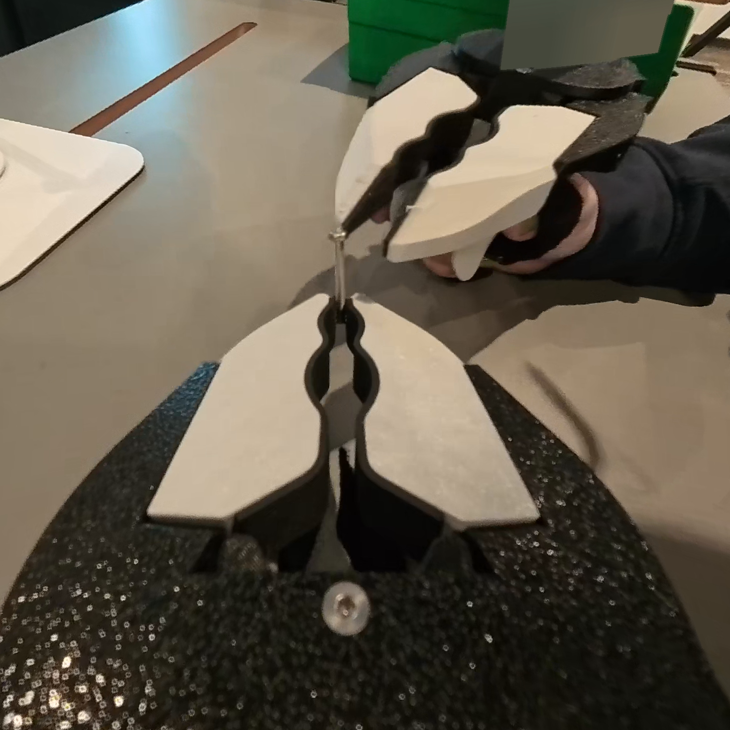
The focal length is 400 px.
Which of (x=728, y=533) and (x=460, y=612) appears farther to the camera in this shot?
(x=728, y=533)

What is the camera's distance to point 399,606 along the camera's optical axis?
0.054 metres

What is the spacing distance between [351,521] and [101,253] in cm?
20.6

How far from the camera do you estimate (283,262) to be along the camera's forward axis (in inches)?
9.33

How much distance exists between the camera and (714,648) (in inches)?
6.12

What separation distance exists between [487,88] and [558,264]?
4.61 inches

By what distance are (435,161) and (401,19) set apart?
0.310 m

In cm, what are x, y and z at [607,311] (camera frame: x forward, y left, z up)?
(24.5, -14.1, 3.4)

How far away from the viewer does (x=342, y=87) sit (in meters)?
0.393

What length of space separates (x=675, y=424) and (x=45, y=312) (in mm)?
316

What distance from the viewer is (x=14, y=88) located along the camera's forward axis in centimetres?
32.2

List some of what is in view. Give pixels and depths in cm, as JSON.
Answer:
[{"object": "grey table", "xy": [120, 367], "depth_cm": 18.5}, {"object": "green bin", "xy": [422, 2], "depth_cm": 32.8}]

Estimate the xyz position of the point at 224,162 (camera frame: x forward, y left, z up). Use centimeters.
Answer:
(29.1, 10.9, 15.8)

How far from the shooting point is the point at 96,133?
0.295 meters

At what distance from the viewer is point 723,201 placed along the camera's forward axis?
0.732 ft

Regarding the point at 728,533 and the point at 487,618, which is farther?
the point at 728,533

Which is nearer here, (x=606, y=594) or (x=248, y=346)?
(x=606, y=594)

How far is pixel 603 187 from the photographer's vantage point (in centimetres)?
21.1
